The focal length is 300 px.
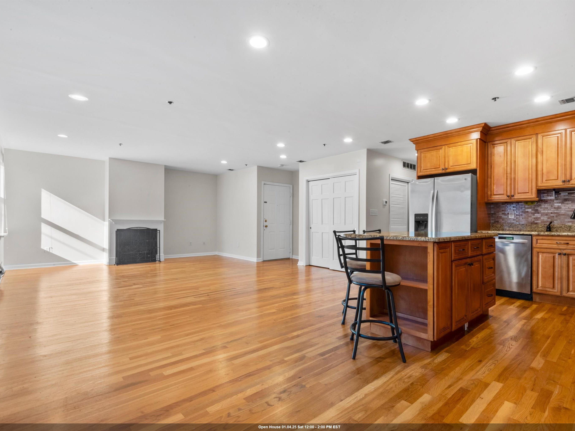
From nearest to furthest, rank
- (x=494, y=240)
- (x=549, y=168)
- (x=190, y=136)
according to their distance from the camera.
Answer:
(x=494, y=240) < (x=549, y=168) < (x=190, y=136)

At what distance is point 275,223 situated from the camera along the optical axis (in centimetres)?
840

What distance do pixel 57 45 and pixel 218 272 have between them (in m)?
4.57

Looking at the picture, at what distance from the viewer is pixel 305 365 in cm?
221

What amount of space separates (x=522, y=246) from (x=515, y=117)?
5.91ft

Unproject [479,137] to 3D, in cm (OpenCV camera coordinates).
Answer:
(293, -120, 448)

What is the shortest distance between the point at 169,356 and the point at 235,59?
8.47ft

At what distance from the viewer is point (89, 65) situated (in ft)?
9.48

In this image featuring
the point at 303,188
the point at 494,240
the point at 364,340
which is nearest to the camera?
the point at 364,340

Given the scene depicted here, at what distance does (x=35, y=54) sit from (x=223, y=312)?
3031 mm

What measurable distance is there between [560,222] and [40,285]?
7985 millimetres

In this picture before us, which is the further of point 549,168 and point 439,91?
point 549,168

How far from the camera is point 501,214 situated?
471 cm

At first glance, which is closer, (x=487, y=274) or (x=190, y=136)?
(x=487, y=274)

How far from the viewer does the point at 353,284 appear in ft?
17.0

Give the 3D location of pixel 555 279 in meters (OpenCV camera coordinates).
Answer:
(3.49, 0.84, 3.77)

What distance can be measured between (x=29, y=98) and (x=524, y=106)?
6.05m

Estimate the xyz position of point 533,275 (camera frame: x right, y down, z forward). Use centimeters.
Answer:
(334, 81, 395)

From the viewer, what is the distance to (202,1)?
6.63ft

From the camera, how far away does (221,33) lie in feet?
7.73

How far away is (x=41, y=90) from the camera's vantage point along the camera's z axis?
3.47 meters

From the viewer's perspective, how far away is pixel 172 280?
549 cm
